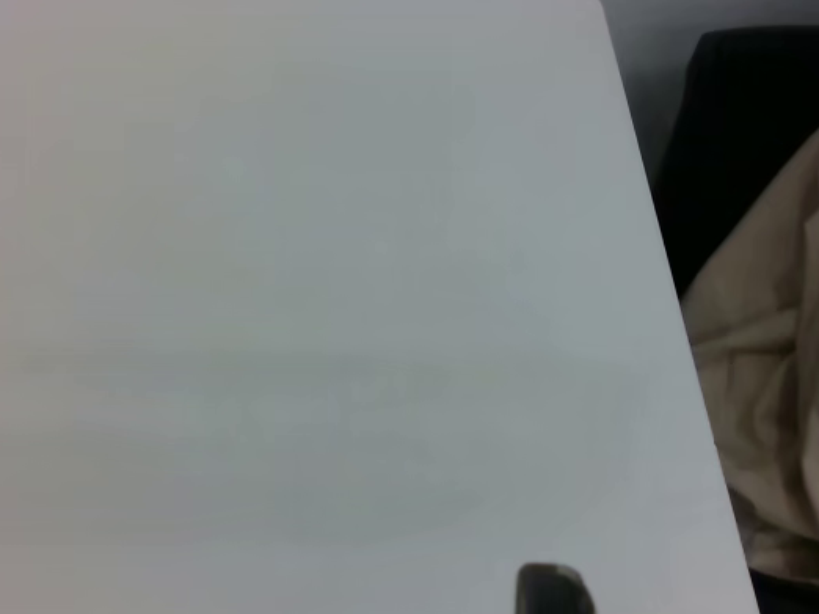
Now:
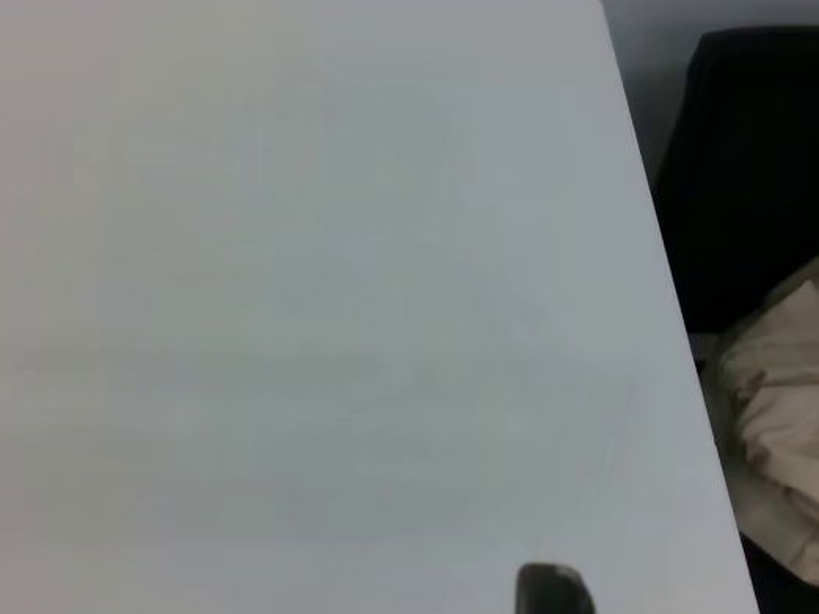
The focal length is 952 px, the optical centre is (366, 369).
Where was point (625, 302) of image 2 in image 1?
[625, 304]
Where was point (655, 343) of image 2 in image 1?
[655, 344]
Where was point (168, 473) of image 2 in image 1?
[169, 474]
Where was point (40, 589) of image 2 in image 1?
[40, 590]
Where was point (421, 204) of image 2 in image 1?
[421, 205]
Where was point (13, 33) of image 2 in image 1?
[14, 32]
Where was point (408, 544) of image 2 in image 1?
[409, 545]
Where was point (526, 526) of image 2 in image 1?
[526, 528]
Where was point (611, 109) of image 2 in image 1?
[611, 110]
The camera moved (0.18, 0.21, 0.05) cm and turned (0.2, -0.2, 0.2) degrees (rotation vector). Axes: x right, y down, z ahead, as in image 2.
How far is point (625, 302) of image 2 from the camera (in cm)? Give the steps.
Match in image 1: (625, 304)
Lens distortion: small
Without the rotation = (625, 304) rotated by (-0.2, 0.2, -0.2) degrees = (628, 306)
Shift in y = 306 - 302 = 4 px, too small to triangulate
Depth ≈ 58.4 cm
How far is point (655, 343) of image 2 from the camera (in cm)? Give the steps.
Match in image 1: (655, 344)
Lens distortion: small
Without the rotation = (655, 344) rotated by (-0.2, 0.2, -0.2) degrees = (659, 346)
Shift in x = 659 - 655 = 4 px, too small to triangulate
Depth ≈ 57.0 cm
